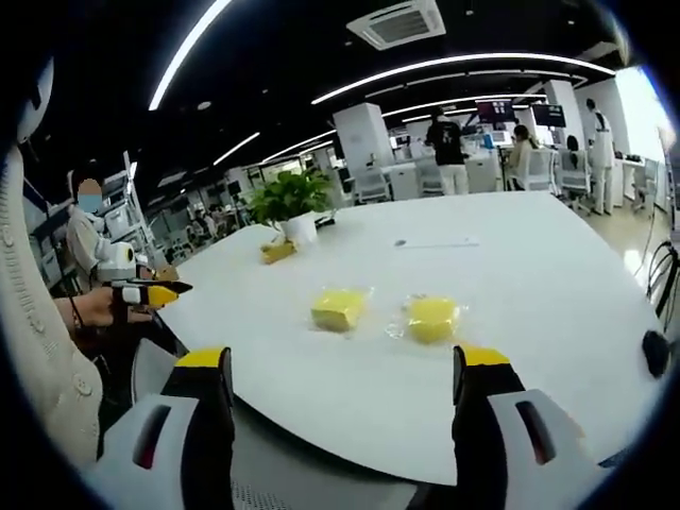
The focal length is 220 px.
Between the spot at (303, 139) and the spot at (368, 319), the one that lies farther from the camera is the spot at (303, 139).
The spot at (515, 255) has a depth from the camera of 43 cm.
Ranking the spot at (418, 233) and the square block at (339, 308) by depth, the farther comes out as the spot at (418, 233).
As for the spot at (396, 65) and the spot at (339, 282), the farther away is the spot at (396, 65).
The square block at (339, 308) and the spot at (487, 181) sit about 314 cm from each other.
The range from the camera to the spot at (487, 181) is 254 cm.
